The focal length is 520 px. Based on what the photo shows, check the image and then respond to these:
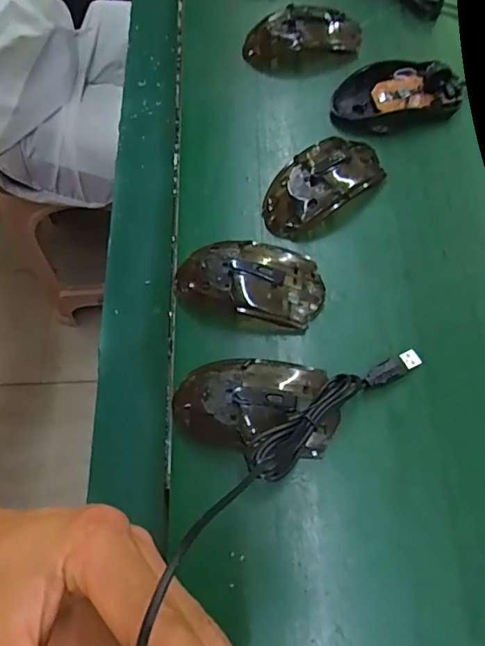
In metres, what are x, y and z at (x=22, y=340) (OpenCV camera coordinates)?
(-0.549, 0.042, 1.299)

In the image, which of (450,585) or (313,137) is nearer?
(450,585)

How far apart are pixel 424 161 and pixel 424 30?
0.165m

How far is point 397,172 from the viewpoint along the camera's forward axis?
1.445 ft

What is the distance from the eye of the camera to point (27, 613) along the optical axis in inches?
6.92

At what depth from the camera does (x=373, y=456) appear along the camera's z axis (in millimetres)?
339

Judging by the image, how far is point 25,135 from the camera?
74.8 centimetres

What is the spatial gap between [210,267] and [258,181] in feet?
0.349

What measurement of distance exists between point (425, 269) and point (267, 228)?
0.128m

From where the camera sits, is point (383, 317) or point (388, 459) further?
point (383, 317)

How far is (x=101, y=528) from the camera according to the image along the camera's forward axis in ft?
0.608

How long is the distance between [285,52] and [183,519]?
16.36 inches

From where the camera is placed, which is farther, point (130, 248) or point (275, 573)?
point (130, 248)

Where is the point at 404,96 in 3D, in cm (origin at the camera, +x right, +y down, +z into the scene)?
(14.1, -19.8, 45.5)

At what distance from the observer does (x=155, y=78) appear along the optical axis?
1.618 feet

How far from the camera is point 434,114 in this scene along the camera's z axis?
0.457m

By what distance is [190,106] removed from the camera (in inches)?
19.12

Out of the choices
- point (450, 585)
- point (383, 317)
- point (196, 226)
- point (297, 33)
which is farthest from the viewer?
point (297, 33)

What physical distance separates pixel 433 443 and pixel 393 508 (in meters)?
0.052

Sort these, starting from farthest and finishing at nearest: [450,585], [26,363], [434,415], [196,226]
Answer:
[26,363]
[196,226]
[434,415]
[450,585]

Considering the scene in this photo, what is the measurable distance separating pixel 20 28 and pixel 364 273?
600mm

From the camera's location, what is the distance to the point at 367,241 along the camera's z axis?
0.416 m

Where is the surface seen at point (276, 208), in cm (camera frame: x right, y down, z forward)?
(2.7, -9.2, 41.7)
